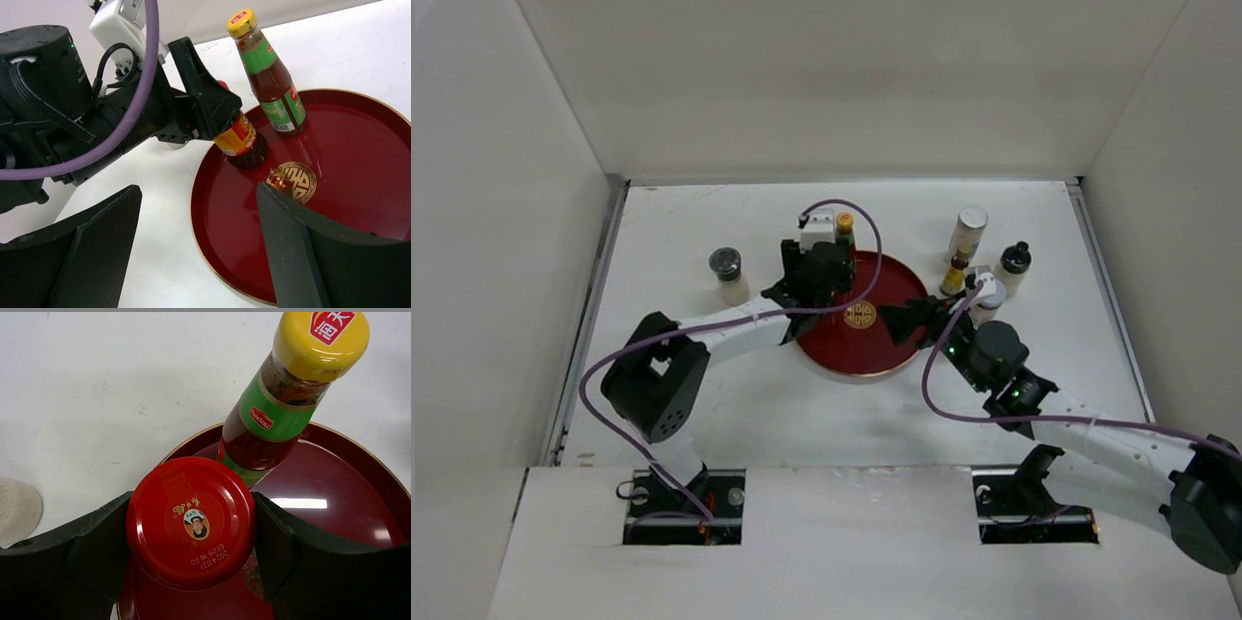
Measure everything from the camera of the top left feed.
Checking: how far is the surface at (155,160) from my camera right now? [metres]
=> I'd estimate 0.551 m.
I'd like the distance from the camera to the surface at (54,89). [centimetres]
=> 16.6 cm, roughly.
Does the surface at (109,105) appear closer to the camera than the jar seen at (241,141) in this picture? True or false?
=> True
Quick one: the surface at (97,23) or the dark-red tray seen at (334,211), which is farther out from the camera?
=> I think the dark-red tray seen at (334,211).
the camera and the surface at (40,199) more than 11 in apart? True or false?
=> False
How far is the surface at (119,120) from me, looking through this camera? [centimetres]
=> Maybe 21.1 cm.
